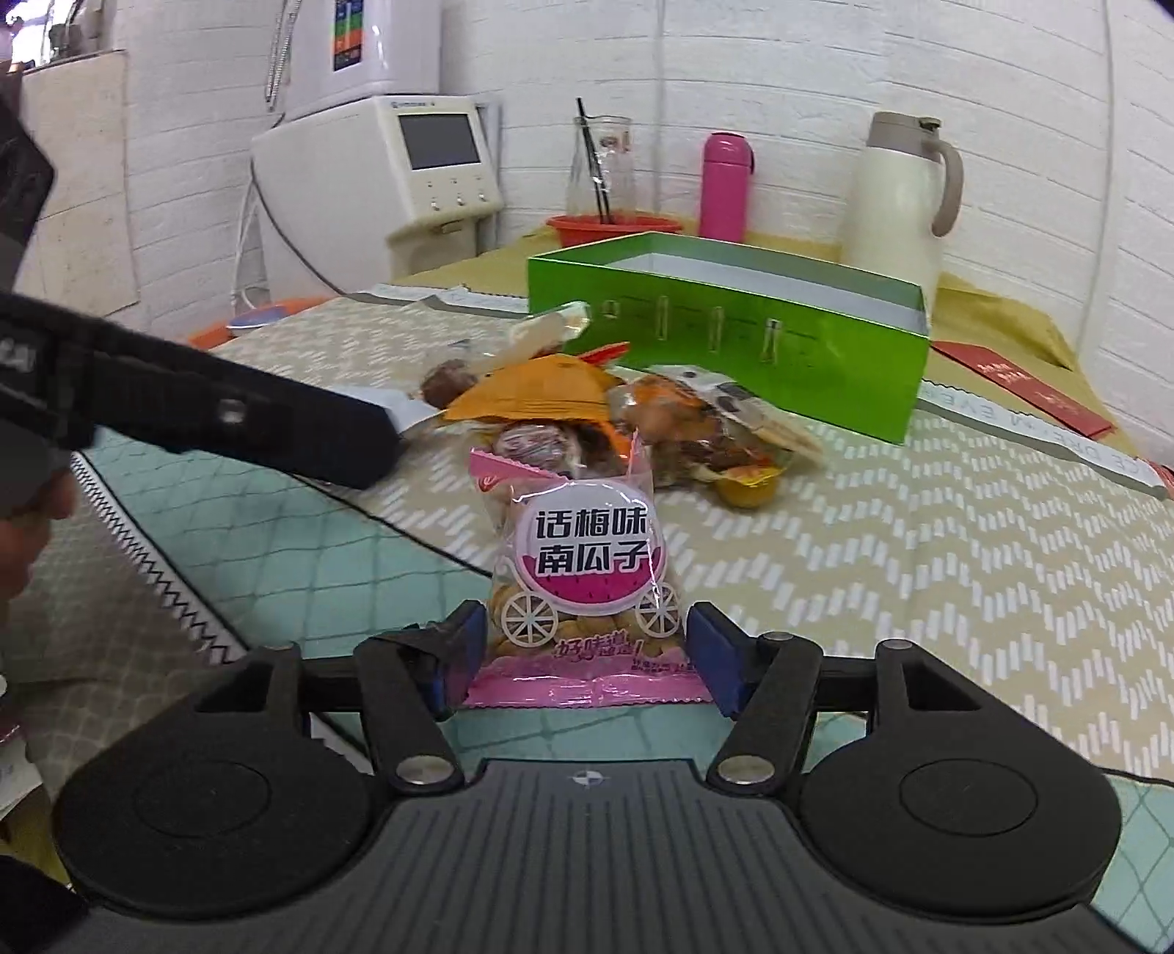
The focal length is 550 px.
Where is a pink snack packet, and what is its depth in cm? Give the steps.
Position in the image: (585, 597)
Endpoints: (576, 480), (588, 706)
Apparent size = √((588 − 576)² + (706 − 480)²) = 226 px
Real size ≈ 6.1 cm
Depth = focal length × real size / apparent size = 550 × 6.1 / 226 = 14.8 cm
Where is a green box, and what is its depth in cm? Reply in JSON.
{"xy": [833, 343], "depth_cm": 28.4}
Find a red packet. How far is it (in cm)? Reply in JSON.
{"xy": [980, 359], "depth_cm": 45.4}
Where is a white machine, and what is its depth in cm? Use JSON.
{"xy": [373, 187], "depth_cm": 68.7}
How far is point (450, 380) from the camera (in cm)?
29.1
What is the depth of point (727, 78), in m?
0.601
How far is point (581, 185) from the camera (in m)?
0.659
